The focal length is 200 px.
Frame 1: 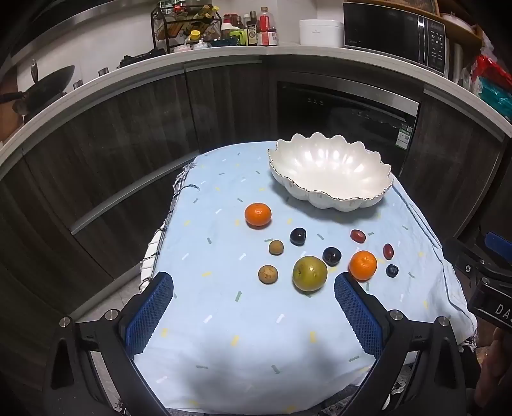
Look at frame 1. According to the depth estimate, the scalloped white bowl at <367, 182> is 0.408 metres from the camera.
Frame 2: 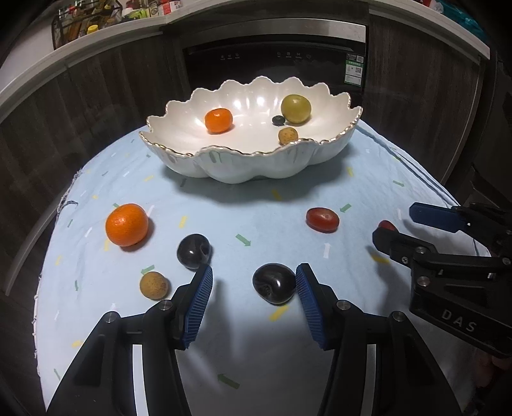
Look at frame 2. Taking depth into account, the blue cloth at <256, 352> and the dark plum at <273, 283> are 0.049 metres apart.
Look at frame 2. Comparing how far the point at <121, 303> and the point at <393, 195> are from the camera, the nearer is the point at <121, 303>.
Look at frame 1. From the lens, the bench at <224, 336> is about 0.222 metres away.
